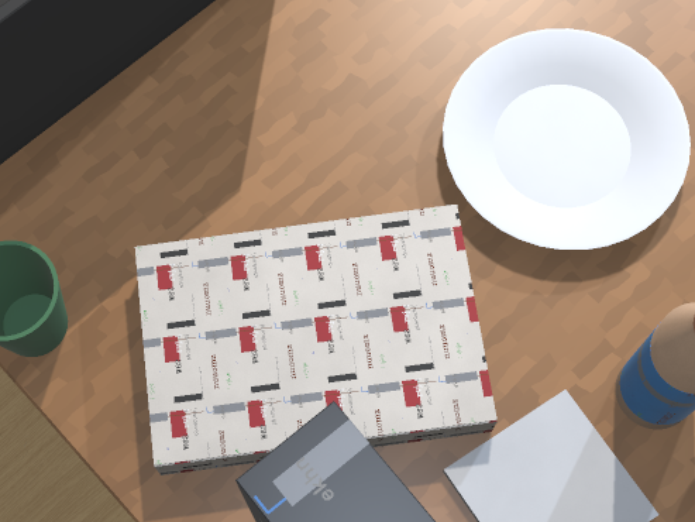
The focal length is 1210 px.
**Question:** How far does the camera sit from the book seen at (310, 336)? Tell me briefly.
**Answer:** Measured from the camera, the book seen at (310, 336) is 79.5 centimeters away.

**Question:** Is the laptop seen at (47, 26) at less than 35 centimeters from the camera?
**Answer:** No.

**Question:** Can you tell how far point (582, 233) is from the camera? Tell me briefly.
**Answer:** The camera sees point (582, 233) at a depth of 84.0 centimeters.

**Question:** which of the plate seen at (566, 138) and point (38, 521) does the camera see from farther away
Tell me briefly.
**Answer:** Of the two, the plate seen at (566, 138) and point (38, 521), the farther is point (38, 521).

